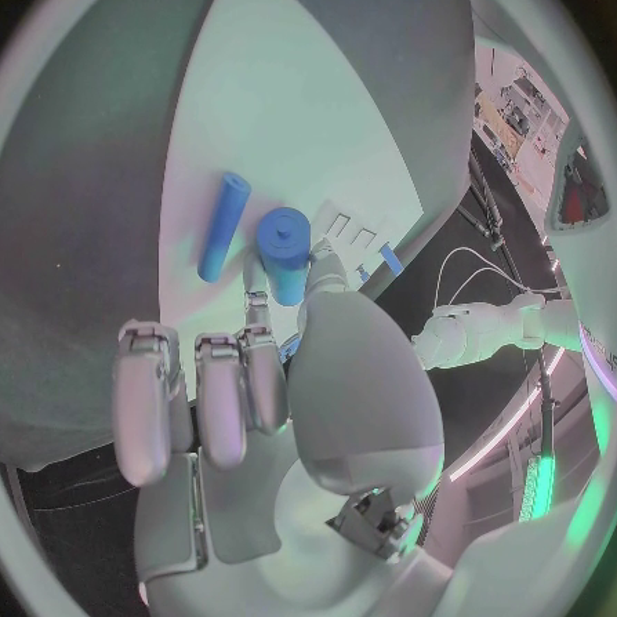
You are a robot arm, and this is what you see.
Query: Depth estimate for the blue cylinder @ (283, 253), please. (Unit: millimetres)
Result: roughly 103mm
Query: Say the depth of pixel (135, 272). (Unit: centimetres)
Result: roughly 7.6cm
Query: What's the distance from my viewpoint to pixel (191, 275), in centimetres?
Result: roughly 10.2cm
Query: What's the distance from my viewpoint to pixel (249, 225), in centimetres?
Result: roughly 10.6cm
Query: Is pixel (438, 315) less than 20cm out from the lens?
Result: no
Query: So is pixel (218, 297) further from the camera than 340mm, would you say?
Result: no
